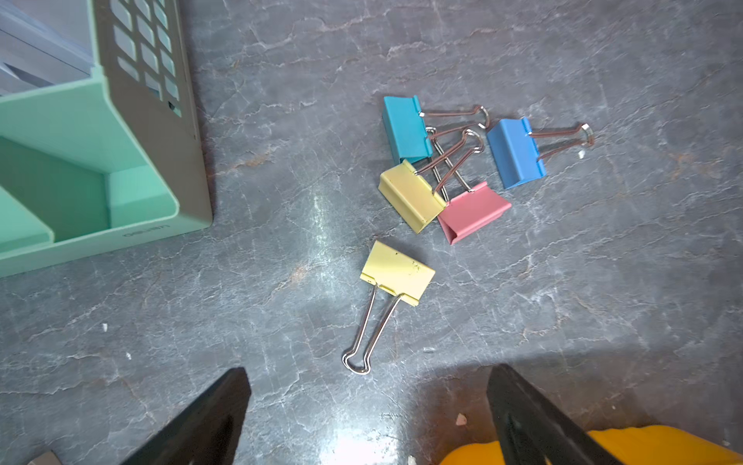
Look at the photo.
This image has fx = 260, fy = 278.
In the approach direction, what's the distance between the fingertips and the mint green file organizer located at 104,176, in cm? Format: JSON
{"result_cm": 15.1}
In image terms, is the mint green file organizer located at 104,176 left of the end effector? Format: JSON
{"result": true}
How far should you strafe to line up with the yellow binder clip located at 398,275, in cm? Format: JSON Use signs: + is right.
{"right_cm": 2.3}
